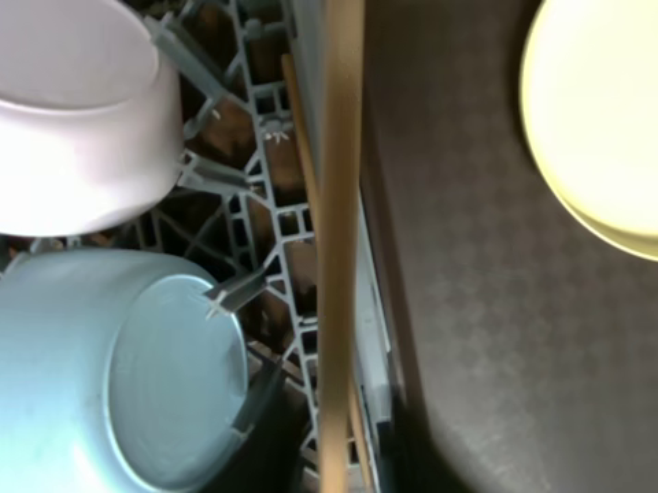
Q: Looking at this photo, which direction (right or left) should the gripper shift to line up with the white bowl @ (92, 389)?
A: left
Q: Determine if the yellow plate @ (649, 76) sits right or left of the white bowl @ (92, 389) in the picture.
A: right
Q: In this wrist-camera image, is the yellow plate @ (649, 76) closer to the camera than the white bowl @ (92, 389) or farther from it?
A: farther
